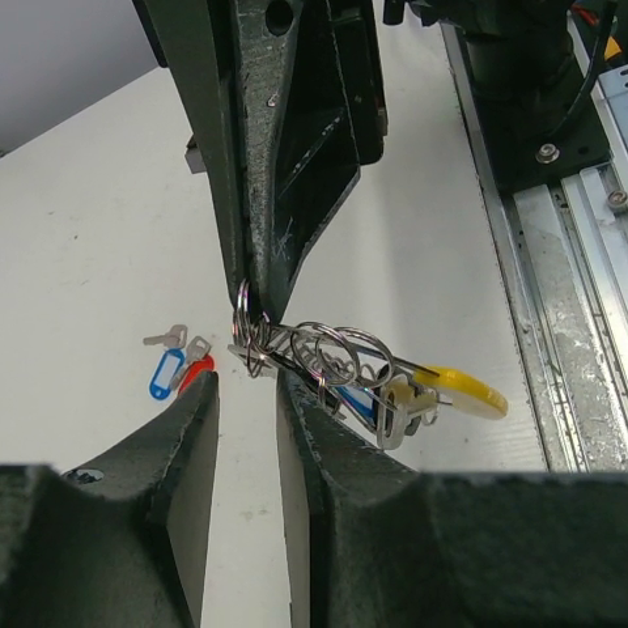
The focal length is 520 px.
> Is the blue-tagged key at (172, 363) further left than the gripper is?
yes
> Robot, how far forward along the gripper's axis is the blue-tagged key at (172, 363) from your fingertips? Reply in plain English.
The fingertips would draw level with the blue-tagged key at (172, 363) after a forward move of 0.185 m.
